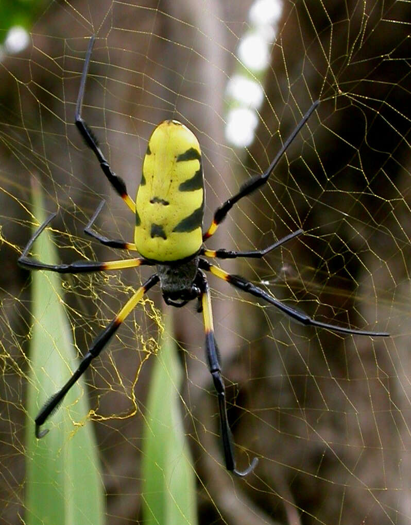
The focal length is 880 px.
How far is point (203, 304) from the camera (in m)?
0.18
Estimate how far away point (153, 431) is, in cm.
15.0
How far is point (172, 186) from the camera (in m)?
0.14
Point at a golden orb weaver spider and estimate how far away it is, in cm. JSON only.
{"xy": [172, 247], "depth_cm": 14.9}
